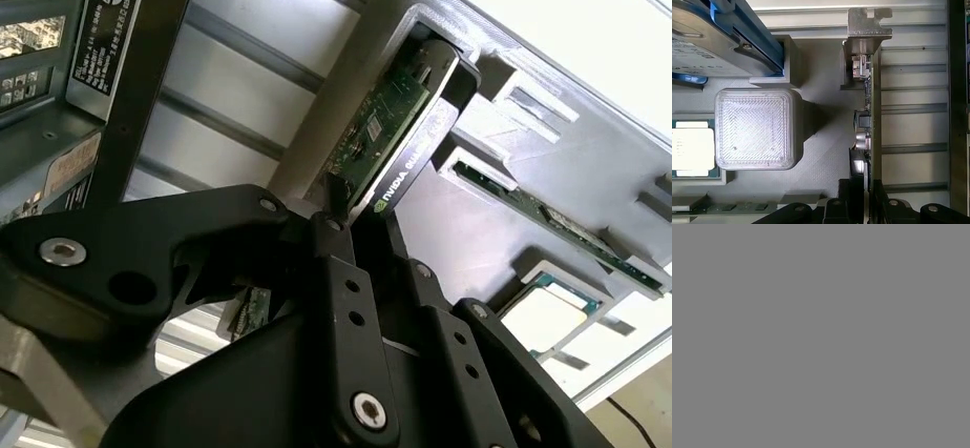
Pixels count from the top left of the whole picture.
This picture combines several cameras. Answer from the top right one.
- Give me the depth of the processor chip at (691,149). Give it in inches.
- Approx. 7.8 in
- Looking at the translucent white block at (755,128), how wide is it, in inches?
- Approx. 1.2 in
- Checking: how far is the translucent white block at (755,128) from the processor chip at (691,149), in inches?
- Approx. 6.5 in
